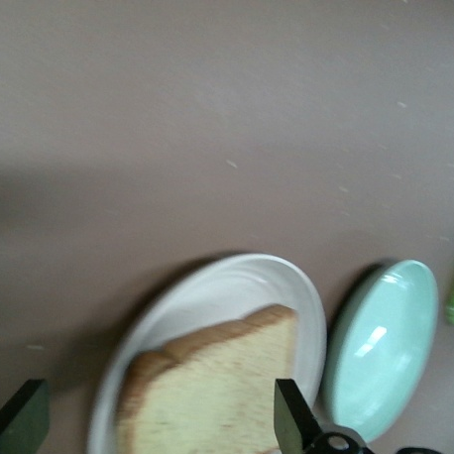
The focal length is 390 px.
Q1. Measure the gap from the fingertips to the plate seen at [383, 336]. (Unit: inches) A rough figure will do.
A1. 14

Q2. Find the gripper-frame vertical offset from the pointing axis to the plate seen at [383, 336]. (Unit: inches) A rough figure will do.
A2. 3 down

